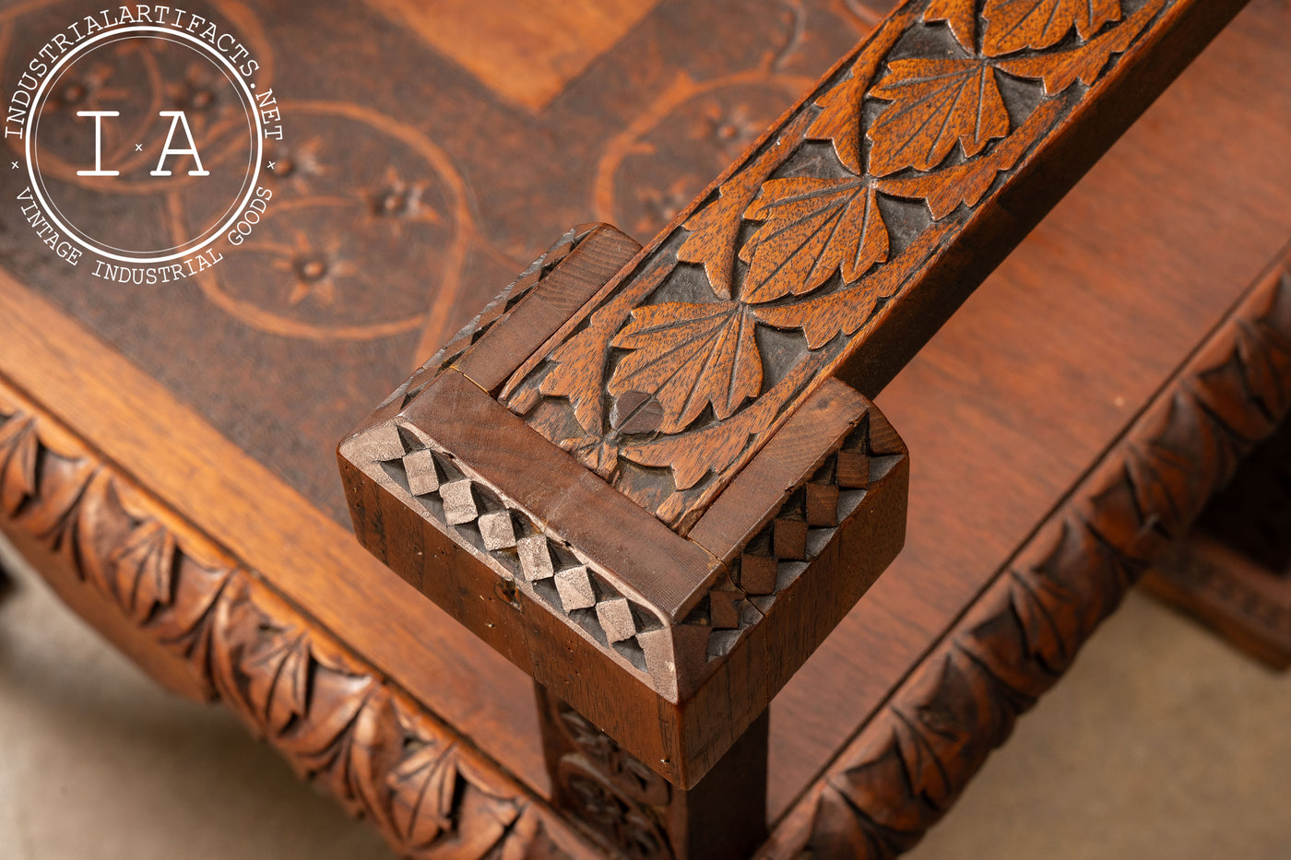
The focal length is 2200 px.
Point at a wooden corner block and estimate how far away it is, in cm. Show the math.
Location: (621, 560)
Edges: (346, 483), (849, 607)
Apparent size = sqrt((849 - 346)^2 + (607 - 483)^2) = 518 px
Real size: about 11.5 cm
Distance from the camera = focal length * real size / apparent size = 2200 * 11.5 / 518 = 48.8 cm
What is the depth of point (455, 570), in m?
0.501
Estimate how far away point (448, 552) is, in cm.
49.8
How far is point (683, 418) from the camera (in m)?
0.495
